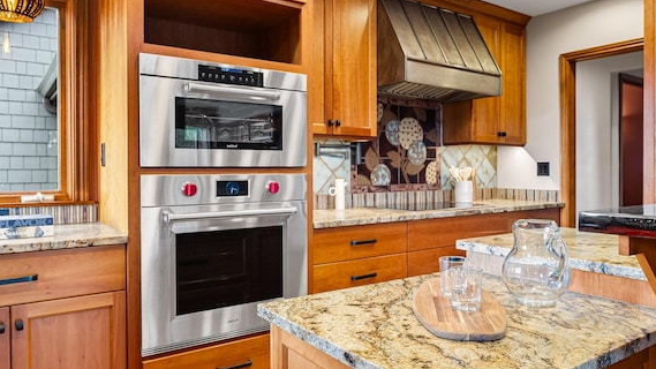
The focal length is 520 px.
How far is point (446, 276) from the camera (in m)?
1.238
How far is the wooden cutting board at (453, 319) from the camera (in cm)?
108.9
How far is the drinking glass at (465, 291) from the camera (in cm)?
117.7
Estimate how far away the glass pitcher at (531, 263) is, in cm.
127.2
